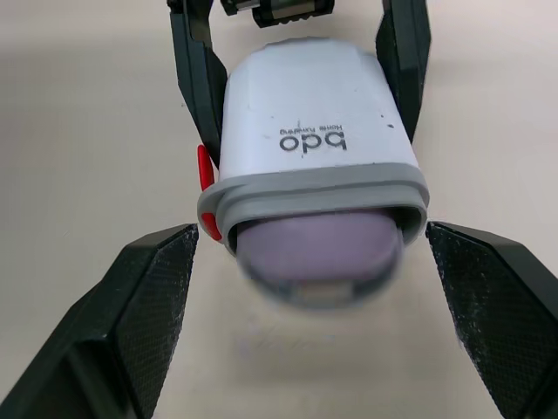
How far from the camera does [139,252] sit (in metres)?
0.072

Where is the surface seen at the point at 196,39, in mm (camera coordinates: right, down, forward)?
(-32, -64, 127)

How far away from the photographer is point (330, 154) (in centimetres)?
10.3

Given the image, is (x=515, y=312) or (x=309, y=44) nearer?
(x=515, y=312)

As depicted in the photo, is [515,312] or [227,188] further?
[227,188]

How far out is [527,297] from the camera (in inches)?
2.43

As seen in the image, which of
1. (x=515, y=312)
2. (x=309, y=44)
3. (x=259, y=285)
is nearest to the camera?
(x=515, y=312)

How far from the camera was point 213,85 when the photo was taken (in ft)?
0.423

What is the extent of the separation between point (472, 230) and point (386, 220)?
0.022 metres

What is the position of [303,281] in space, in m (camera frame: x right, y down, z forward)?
(0.006, 0.018, 0.088)

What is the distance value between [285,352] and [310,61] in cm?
10.6

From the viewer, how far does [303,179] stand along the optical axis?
0.319 ft

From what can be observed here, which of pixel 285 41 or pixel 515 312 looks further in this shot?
pixel 285 41

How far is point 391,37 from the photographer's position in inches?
4.76

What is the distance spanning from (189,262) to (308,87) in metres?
0.073

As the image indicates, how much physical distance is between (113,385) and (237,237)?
5.1 cm

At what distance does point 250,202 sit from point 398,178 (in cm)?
4.1

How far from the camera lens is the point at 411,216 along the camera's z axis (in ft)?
0.335

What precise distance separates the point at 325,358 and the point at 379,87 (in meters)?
0.093

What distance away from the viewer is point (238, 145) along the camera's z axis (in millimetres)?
111

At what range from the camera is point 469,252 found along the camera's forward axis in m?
0.081

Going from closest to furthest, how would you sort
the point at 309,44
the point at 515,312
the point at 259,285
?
the point at 515,312 → the point at 259,285 → the point at 309,44

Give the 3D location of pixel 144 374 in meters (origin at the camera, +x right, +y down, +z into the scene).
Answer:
(-0.027, 0.032, 0.066)
